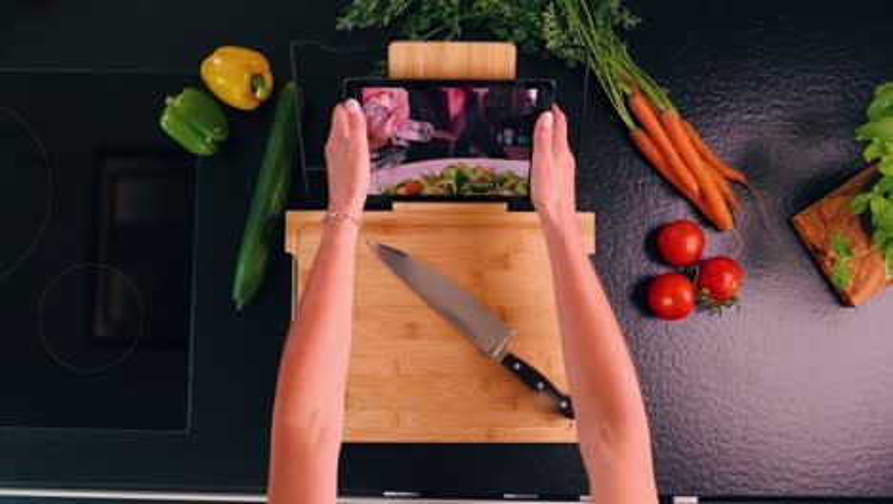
Operator: Please tell me the depth of the tablet as seen from the camera.
A. 3.8 feet B. 5.7 feet
Robot: A.
Operator: Sanity check: how long is the kitchen knife really?
A. 2.4 feet B. 0.7 feet C. 1.6 feet D. 1.1 feet
Robot: D.
Operator: What length does the cucumber have?
A. 2.0 feet B. 4.3 feet C. 9.3 feet D. 0.9 feet
Robot: D.
Operator: Length of the orange carrot at (x=697, y=170) (longest side)?
A. 1.1 feet B. 0.5 feet
Robot: B.
